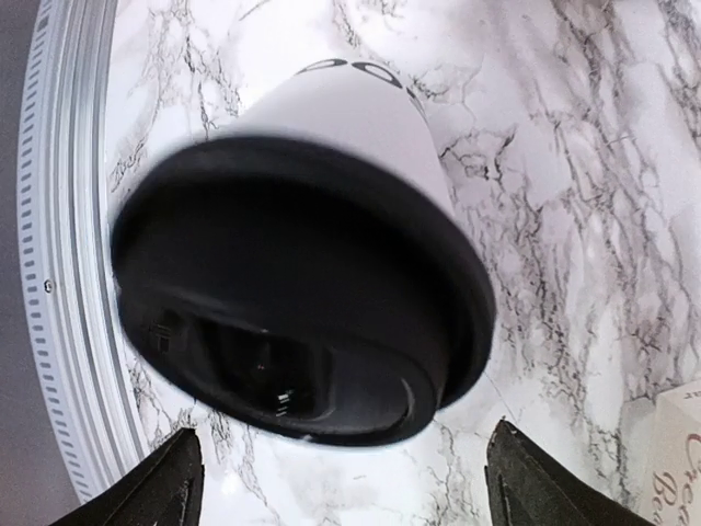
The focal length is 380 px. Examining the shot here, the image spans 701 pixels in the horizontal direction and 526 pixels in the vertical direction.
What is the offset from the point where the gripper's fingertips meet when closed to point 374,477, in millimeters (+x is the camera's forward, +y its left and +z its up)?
(100, -17, -73)

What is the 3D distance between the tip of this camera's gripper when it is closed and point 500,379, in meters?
0.12

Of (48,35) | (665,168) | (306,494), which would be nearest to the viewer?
(665,168)

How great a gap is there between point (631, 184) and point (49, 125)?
0.41 m

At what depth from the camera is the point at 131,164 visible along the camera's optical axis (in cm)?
21.3

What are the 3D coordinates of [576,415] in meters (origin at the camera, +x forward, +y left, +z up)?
(0.171, -0.131, -0.087)

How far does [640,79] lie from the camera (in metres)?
0.15

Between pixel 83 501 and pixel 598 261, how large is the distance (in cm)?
45.0

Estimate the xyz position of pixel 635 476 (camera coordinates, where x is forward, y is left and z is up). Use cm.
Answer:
(16.3, -18.8, -13.8)

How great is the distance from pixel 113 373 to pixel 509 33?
0.33 metres

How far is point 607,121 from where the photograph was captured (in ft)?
0.53

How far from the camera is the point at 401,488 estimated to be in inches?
7.52

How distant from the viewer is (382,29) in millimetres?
181

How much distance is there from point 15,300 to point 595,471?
461mm

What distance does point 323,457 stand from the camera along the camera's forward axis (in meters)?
0.20

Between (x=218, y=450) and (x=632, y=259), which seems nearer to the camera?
(x=632, y=259)

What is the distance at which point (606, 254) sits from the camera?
0.544 ft

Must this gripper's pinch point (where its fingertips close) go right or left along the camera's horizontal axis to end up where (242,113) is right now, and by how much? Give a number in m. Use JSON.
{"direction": "left", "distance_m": 0.057}

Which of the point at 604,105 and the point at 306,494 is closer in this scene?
the point at 604,105

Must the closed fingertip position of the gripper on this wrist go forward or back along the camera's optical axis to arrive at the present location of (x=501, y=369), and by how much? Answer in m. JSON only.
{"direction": "forward", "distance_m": 0.085}

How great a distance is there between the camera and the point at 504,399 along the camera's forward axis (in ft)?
0.59

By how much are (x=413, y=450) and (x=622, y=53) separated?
0.26 meters

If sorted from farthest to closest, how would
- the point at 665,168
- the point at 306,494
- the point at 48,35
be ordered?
the point at 48,35
the point at 306,494
the point at 665,168

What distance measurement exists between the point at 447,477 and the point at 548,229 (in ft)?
0.48

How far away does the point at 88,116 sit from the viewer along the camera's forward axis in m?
0.22

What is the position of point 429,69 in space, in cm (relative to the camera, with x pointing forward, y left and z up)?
(17.8, -4.6, 10.0)
